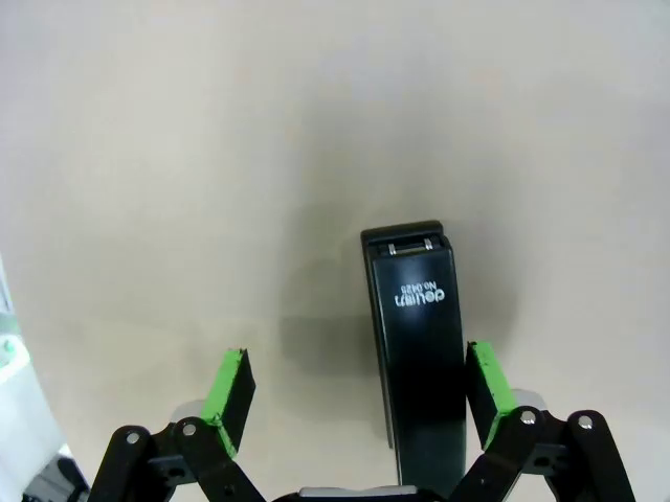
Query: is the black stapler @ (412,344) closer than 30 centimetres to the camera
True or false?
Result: True.
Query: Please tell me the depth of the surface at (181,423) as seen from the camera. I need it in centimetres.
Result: 9.5 centimetres.
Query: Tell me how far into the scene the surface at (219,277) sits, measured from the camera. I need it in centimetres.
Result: 16.0 centimetres.
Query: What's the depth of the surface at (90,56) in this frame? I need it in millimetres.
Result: 128 millimetres.
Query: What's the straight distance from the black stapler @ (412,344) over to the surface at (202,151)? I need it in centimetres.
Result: 10.8 centimetres.
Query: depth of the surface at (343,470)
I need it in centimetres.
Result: 19.9 centimetres.
